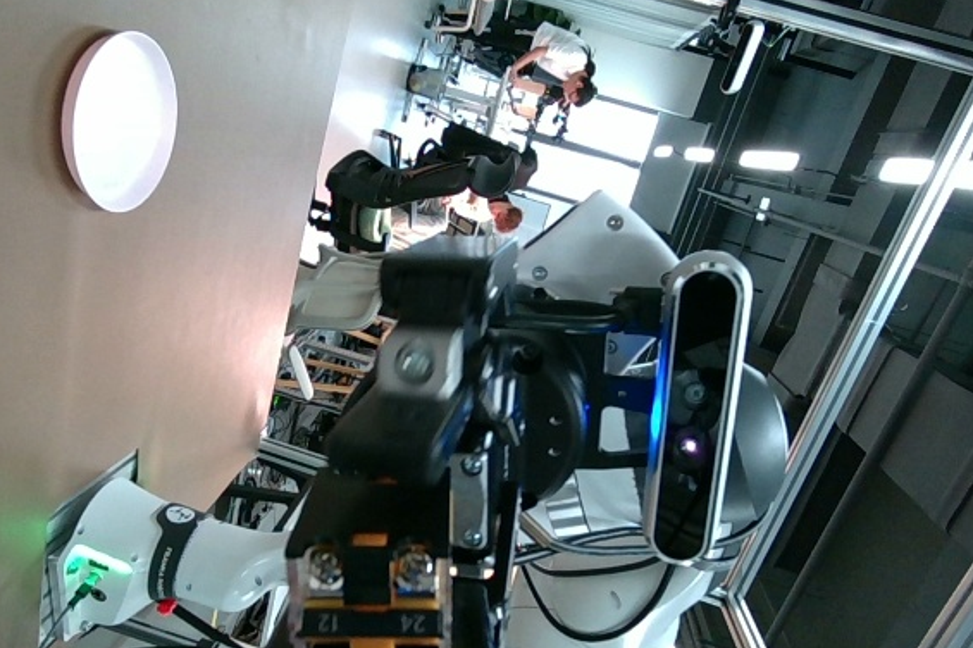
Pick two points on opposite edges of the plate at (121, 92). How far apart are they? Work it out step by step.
Real size ≈ 18.3 cm
Edge pixels: (119, 33), (119, 211)
Size in pixels = 211 − 33 = 178 px
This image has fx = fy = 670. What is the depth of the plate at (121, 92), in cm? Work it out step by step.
Distance from the camera = focal length × real size / size in pixels = 670 × 18.3 / 178 = 68.9 cm
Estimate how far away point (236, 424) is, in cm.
142.6
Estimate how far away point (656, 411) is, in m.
0.267
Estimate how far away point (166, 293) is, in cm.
94.3
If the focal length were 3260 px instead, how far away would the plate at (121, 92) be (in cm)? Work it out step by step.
Distance from the camera = focal length × real size / size in pixels = 3260 × 18.3 / 178 = 335.2 cm
